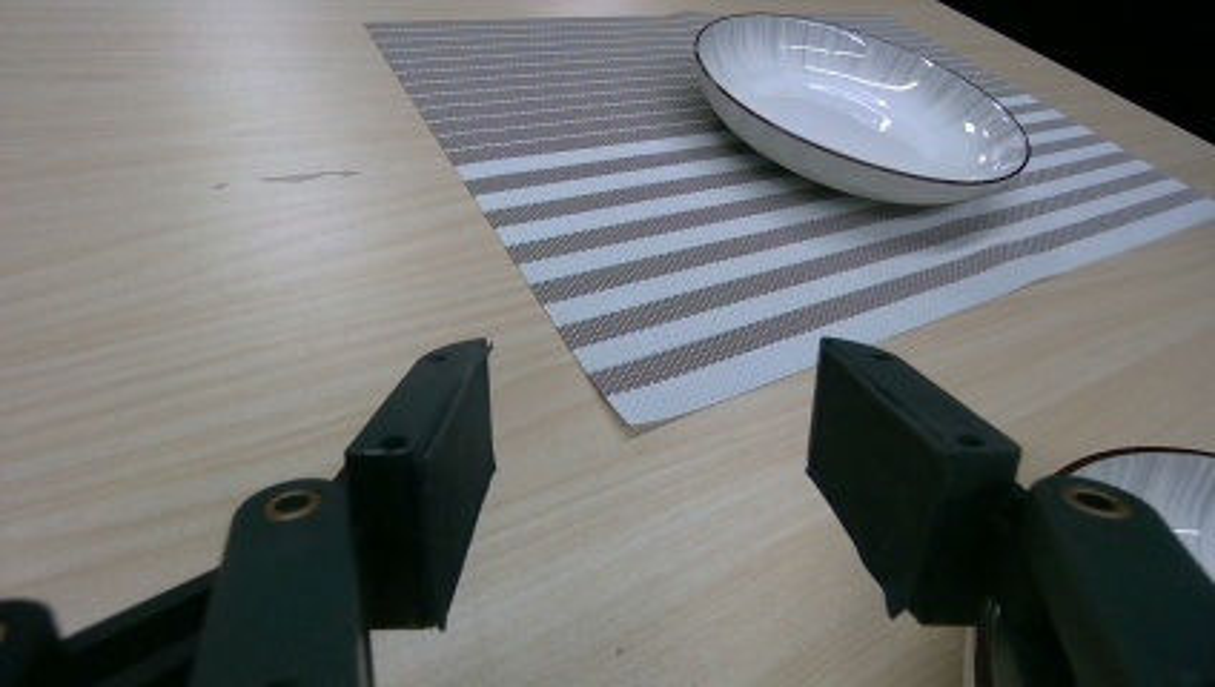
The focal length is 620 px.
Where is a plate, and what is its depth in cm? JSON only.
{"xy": [846, 107], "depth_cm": 38.7}
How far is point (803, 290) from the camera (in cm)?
25.9
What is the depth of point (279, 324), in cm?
19.7
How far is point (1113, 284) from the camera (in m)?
0.310
